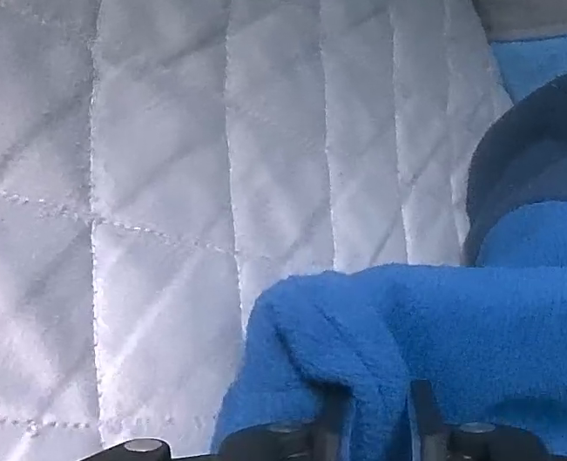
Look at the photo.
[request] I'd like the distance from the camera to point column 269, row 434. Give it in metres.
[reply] approximately 0.103 metres
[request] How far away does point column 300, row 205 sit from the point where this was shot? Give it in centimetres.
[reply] approximately 20.0 centimetres
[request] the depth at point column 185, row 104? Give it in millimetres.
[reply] approximately 171 millimetres
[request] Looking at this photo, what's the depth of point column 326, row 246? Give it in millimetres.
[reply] approximately 206 millimetres
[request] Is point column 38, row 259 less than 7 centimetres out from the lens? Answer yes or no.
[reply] no
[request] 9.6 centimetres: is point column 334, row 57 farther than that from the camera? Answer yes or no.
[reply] yes
